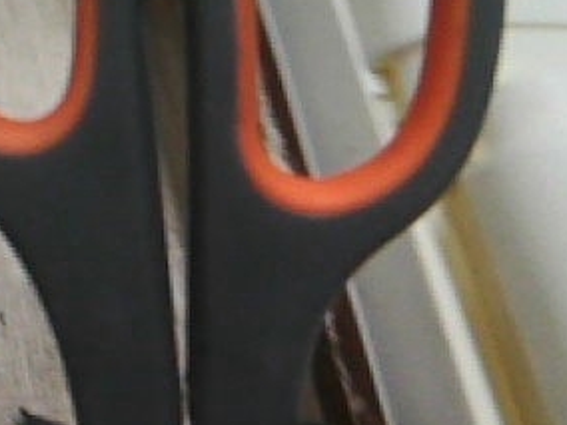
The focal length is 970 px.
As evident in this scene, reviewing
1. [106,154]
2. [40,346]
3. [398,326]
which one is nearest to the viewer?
[106,154]

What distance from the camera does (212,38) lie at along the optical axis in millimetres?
98

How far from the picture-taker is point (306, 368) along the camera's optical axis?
10.8cm

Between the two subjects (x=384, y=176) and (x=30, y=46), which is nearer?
(x=384, y=176)

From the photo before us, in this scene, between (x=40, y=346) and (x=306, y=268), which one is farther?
(x=40, y=346)

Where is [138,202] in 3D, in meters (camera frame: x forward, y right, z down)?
(0.100, -0.015, -0.001)

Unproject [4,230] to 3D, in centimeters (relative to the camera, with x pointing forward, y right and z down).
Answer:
(10.0, -2.9, 0.2)

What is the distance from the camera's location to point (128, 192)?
0.100 meters

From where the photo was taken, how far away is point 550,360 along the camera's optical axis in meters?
0.213

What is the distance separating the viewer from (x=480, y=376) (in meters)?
0.222

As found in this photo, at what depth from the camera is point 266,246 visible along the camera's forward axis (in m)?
0.103

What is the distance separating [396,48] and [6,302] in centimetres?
13.7

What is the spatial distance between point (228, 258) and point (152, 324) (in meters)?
0.011

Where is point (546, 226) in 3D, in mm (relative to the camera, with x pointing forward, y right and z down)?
(215, 55, 3)

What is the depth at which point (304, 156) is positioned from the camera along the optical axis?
25.2 centimetres

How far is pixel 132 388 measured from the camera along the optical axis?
0.343ft

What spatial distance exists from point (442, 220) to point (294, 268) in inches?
5.17

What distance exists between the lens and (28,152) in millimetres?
98

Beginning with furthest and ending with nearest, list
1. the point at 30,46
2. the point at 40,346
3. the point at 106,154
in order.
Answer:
the point at 30,46 > the point at 40,346 > the point at 106,154

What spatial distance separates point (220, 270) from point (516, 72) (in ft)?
0.474

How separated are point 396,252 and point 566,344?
0.043 metres

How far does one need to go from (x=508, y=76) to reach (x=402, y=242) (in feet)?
0.143

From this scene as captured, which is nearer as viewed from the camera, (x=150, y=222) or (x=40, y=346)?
(x=150, y=222)
